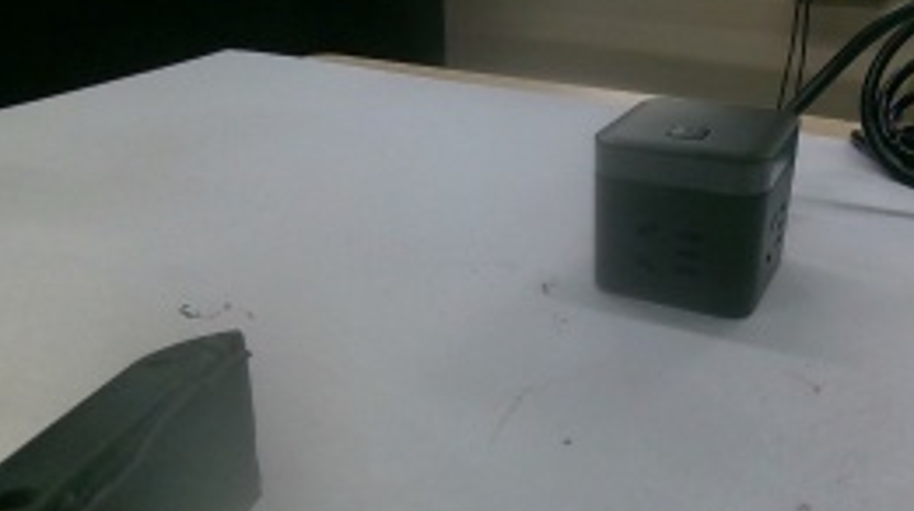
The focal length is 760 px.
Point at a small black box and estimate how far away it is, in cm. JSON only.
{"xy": [691, 155], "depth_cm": 23.8}
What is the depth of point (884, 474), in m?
0.193
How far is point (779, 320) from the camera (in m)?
0.258
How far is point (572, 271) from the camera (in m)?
0.293
